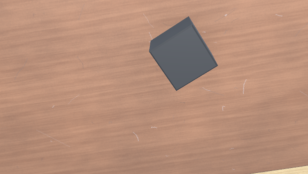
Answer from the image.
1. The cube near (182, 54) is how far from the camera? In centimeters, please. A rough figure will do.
20
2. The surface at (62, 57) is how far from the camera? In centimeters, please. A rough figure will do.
23
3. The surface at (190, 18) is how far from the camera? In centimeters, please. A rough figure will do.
22
